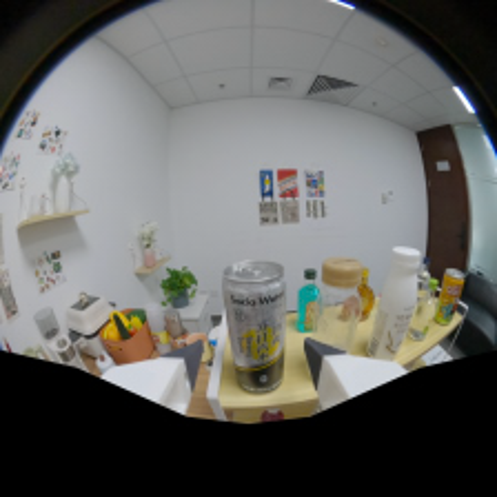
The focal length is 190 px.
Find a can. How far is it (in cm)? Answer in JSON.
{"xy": [254, 325], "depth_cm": 14.6}
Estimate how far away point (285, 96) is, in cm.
162.4
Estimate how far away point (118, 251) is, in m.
1.012
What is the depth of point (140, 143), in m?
1.192
